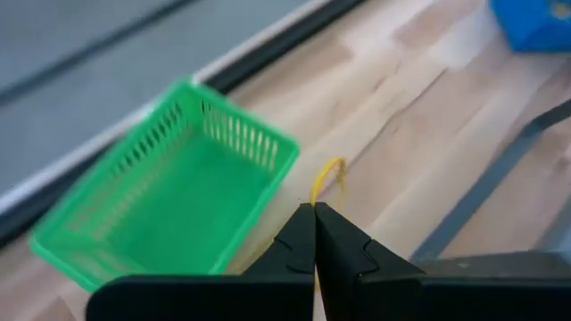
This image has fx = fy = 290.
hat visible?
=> no
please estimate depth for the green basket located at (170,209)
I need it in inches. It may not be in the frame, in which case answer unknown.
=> 9.6 in
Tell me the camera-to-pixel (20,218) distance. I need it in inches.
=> 9.0 in
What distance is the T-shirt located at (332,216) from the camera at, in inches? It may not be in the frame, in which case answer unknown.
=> unknown
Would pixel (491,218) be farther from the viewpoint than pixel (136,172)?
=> yes
